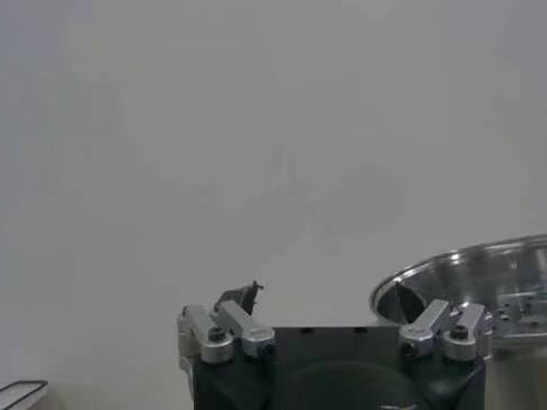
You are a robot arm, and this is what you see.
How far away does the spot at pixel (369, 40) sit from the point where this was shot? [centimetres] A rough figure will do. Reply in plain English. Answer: Close to 57 centimeters.
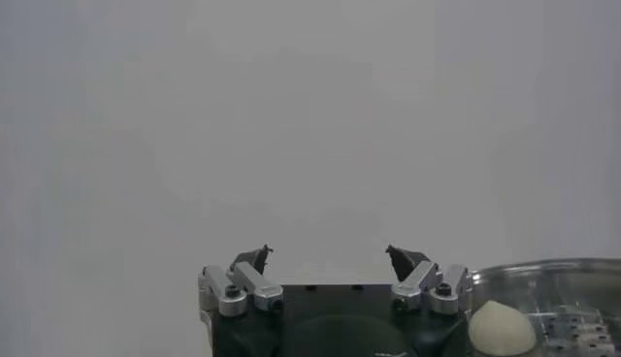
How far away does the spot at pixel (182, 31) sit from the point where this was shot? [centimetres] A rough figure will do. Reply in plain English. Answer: Close to 53 centimeters.
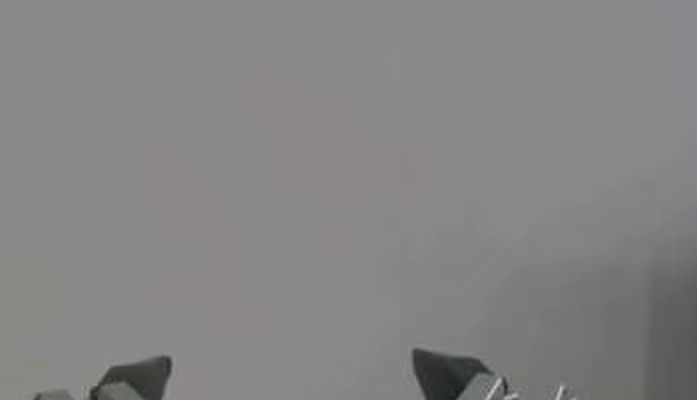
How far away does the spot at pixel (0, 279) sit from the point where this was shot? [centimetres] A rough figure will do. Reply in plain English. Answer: Close to 49 centimeters.
